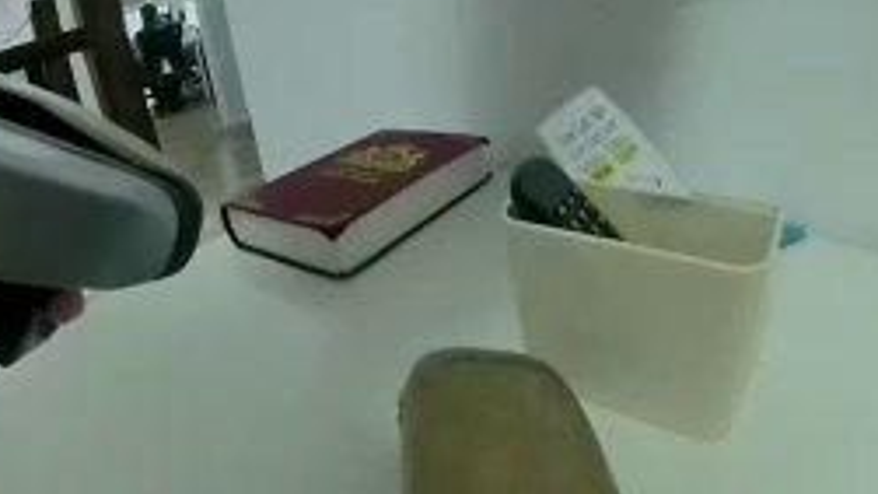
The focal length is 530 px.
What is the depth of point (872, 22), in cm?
30.1
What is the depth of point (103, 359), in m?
0.316
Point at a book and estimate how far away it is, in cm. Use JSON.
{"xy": [341, 211], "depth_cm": 39.1}
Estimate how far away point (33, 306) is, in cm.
12.2
